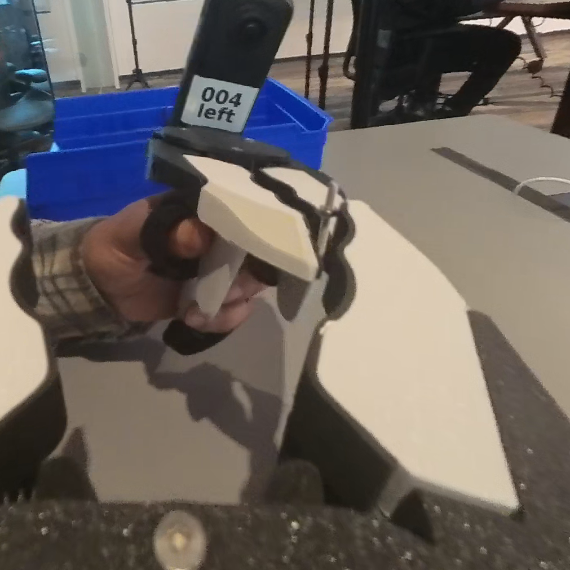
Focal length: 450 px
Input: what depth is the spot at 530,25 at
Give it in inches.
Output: Roughly 170.6 inches.
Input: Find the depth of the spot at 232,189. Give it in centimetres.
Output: About 16.7 centimetres from the camera.
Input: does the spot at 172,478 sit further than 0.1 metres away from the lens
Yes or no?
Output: yes
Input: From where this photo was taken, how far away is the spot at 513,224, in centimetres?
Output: It's about 48.6 centimetres away.
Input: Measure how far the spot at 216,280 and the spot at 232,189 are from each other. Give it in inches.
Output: Estimated: 1.5 inches.
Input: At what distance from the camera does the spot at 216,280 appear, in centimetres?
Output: The depth is 18.2 centimetres.
